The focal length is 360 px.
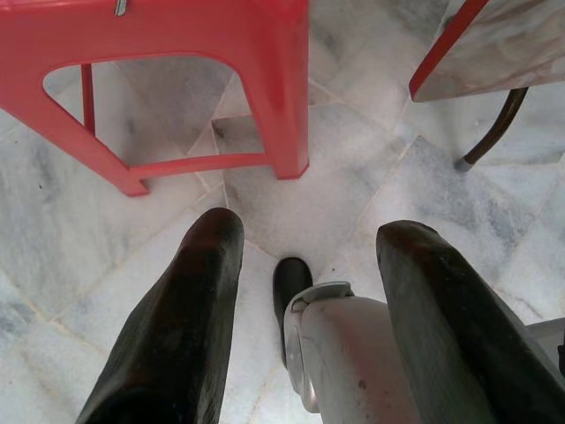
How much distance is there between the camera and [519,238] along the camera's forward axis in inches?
25.75

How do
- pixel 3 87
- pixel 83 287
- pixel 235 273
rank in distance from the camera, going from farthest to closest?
pixel 83 287 > pixel 3 87 > pixel 235 273

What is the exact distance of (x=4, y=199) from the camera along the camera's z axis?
0.637 metres

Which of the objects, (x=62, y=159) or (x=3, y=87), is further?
(x=62, y=159)

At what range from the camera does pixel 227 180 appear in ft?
2.123

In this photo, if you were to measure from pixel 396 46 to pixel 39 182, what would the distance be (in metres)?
0.706

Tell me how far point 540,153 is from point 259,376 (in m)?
0.658

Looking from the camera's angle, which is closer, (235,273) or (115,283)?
(235,273)

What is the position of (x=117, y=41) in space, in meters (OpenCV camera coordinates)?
(-0.104, -0.107, 0.221)

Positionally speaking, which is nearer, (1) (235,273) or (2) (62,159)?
(1) (235,273)

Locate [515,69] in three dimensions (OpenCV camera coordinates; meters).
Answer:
(0.224, -0.140, 0.344)

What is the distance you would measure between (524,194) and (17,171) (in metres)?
0.929

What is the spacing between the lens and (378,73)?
2.197 ft

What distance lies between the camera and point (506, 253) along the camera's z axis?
2.138ft

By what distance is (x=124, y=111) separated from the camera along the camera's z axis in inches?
25.65

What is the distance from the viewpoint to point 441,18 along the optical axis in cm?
68.2

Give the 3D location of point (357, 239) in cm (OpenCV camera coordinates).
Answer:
(13.1, 4.8, 64.6)

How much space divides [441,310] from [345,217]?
58.8 centimetres

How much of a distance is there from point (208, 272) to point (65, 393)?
2.364 ft

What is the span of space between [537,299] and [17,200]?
3.139 ft

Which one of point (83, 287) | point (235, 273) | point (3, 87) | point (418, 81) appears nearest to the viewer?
point (235, 273)

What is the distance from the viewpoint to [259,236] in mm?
642

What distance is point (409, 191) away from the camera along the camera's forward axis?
65.5 centimetres
